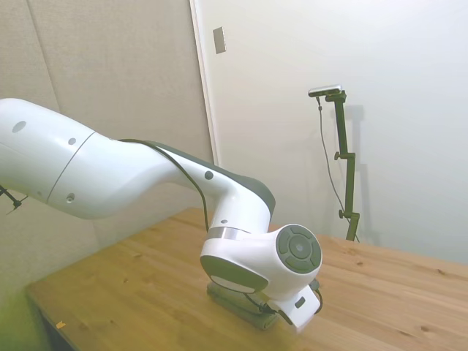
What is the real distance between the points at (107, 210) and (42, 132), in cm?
11.4
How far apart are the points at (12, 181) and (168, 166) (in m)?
0.180
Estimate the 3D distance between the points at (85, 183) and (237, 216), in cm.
21.7
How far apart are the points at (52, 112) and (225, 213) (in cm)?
27.0
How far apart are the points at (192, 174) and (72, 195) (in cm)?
16.8
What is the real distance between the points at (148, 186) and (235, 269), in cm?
16.8
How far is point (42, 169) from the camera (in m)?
0.316
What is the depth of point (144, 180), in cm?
37.7
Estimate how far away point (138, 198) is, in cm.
38.5
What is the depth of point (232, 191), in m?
0.468
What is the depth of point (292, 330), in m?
0.543
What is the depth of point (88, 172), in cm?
32.9
